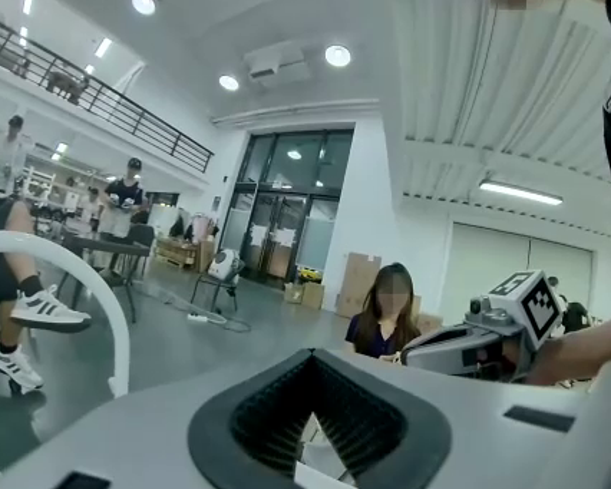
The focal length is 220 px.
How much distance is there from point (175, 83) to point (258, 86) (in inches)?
97.45

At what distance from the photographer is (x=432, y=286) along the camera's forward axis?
3.774 meters

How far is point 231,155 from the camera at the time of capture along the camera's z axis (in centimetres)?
620.7

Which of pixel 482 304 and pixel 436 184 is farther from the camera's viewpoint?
pixel 436 184

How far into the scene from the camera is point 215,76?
500.0 cm

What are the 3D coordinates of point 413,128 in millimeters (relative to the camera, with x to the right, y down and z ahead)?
(1243, -1340, 2169)

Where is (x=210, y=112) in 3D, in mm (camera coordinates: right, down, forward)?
(-3120, -4326, 6128)

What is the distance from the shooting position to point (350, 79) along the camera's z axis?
14.466 feet

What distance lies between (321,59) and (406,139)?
3.457 meters

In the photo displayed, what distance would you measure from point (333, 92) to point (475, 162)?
4.086 m

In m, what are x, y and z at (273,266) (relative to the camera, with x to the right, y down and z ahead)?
(-0.819, 0.547, 5.444)

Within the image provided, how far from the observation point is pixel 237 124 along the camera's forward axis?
6222 mm

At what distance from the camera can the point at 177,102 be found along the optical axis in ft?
16.805

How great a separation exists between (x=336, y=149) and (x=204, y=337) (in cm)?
515.4

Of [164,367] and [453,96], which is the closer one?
[164,367]

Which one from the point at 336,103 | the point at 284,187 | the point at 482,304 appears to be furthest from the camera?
the point at 284,187

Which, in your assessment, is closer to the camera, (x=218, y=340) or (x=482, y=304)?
(x=482, y=304)

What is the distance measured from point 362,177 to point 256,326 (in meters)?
3.776

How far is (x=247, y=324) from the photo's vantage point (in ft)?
7.953

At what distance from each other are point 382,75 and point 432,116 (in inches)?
35.63

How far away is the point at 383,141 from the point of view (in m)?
4.551

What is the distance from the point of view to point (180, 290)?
115.06 inches

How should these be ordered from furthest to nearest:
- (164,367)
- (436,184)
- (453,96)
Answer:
(436,184) > (453,96) > (164,367)
